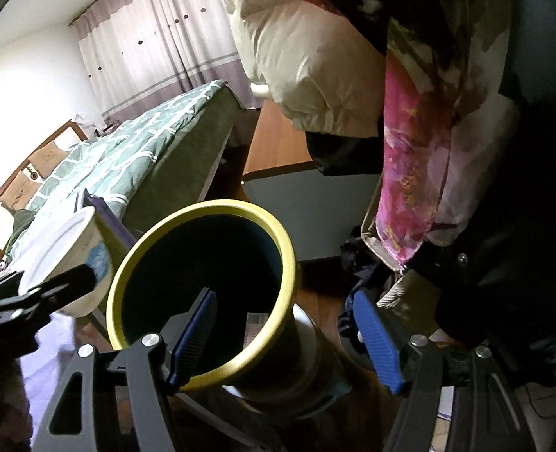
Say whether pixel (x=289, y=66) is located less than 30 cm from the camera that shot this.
Yes
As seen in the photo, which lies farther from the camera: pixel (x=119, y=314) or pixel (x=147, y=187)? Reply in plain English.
Between pixel (x=119, y=314) and pixel (x=147, y=187), the object deeper in the scene is pixel (x=147, y=187).
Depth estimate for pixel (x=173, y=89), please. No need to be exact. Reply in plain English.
The distance between the lens and pixel (x=173, y=89) is 247 cm.
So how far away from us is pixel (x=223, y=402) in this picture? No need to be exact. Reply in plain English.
The range from the camera to pixel (x=223, y=402) is 66 cm.
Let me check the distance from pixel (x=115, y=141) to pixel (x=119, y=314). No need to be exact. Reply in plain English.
Pixel (x=115, y=141) and pixel (x=119, y=314) are 171 cm apart.
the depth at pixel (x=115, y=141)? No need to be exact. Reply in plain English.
From the viewpoint of this photo, pixel (x=115, y=141) is 139 cm away.
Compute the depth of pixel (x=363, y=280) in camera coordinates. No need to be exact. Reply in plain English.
The distance from the camera to pixel (x=363, y=280) is 57 cm.
